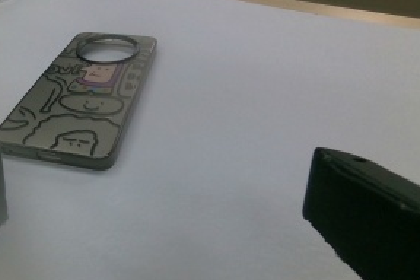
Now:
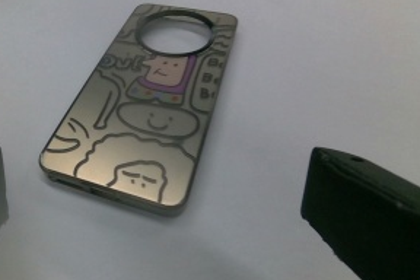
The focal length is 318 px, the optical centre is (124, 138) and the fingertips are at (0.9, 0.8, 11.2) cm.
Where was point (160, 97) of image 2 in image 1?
[94, 89]
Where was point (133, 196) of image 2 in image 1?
[71, 153]
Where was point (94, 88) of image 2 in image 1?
[41, 86]
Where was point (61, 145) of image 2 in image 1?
[13, 124]
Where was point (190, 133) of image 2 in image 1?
[116, 111]
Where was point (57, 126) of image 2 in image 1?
[10, 112]
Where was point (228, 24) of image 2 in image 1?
[149, 43]
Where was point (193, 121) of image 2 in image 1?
[119, 103]
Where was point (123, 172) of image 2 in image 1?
[63, 138]
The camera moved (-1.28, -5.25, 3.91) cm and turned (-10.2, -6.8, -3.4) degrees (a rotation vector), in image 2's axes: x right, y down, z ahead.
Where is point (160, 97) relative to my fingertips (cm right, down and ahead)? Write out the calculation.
Match in image 1: (94, 89)
Lens distortion: small
Without the rotation = (94, 89) rotated by (10.2, 6.8, 3.4) degrees = (136, 28)
Disparity in y = 28 − 97 = -69 px
Pixels from centre = 28 − 138 = -110 px
Depth = (focal length × move down − pixels from centre × move ahead) ÷ disparity = (318 × (-5.25) − (-110) × 3.91) ÷ (-69) = (-1669.5 − (-430.1)) ÷ (-69) = -1239.4 ÷ (-69) = 18.0 cm
Right of the camera = (x − centre x) × depth ÷ focal length = (160 − 124) × 18.0 ÷ 318 = 2.0 cm
Down from the camera = (y − centre y) × depth ÷ focal length = (97 − 138) × 18.0 ÷ 318 = -2.3 cm
Offset = (right, down, depth) − fingertips = (2.0, -2.3, 18.0) − (0.9, 0.8, 11.2) = (1.1, -3.1, 6.8) cm
If I closed now, would that point be between the fingertips? no
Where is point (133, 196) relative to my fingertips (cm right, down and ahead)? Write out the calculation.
Match in image 1: (71, 153)
Lens distortion: small
Without the rotation = (71, 153) rotated by (10.2, 6.8, 3.4) degrees = (110, 94)
Disparity in y = 94 − 196 = -102 px
Pixels from centre = 94 − 138 = -44 px
Depth = (focal length × move down − pixels from centre × move ahead) ÷ disparity = (318 × (-5.25) − (-44) × 3.91) ÷ (-102) = (-1669.5 − (-172.04)) ÷ (-102) = -1497.46 ÷ (-102) = 14.7 cm
Right of the camera = (x − centre x) × depth ÷ focal length = (133 − 124) × 14.7 ÷ 318 = 0.4 cm
Down from the camera = (y − centre y) × depth ÷ focal length = (196 − 138) × 14.7 ÷ 318 = 2.7 cm
Offset = (right, down, depth) − fingertips = (0.4, 2.7, 14.7) − (0.9, 0.8, 11.2) = (-0.5, 1.9, 3.5) cm
If I closed now, would that point be between the fingertips? no
